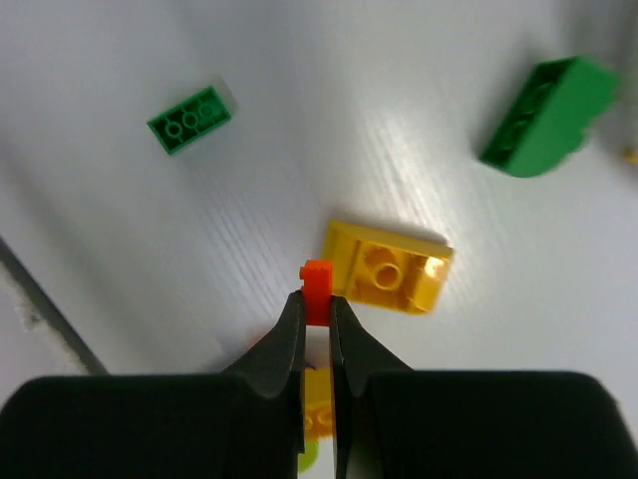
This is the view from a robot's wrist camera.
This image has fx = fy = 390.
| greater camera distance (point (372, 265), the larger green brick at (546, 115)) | point (372, 265) |
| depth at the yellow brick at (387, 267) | 0.183 metres |
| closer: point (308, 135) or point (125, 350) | point (308, 135) |
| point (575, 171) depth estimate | 0.185 metres |
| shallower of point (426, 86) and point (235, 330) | point (426, 86) |
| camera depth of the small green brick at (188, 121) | 0.171 metres |
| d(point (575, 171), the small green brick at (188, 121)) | 0.180 metres |
